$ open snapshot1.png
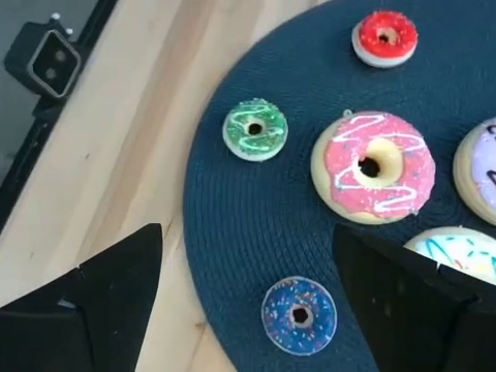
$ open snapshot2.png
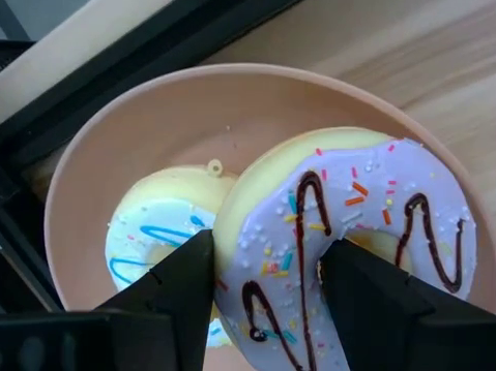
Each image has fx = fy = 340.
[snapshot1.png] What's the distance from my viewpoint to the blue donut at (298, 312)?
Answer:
23.5cm
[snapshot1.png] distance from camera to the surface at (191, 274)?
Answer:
24.9cm
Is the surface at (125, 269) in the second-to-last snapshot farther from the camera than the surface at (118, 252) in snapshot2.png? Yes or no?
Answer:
No
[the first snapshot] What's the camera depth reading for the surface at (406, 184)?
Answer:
23.5cm
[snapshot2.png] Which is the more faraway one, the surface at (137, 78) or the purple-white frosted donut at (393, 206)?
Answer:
The surface at (137, 78)
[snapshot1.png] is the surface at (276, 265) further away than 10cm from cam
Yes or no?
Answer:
Yes
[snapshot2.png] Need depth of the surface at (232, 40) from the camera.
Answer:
13.2cm
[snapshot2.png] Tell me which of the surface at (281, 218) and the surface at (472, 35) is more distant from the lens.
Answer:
The surface at (472, 35)
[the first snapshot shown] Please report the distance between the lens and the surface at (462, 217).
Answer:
25.7cm
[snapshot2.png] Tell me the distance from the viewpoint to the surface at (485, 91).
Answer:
12.2cm
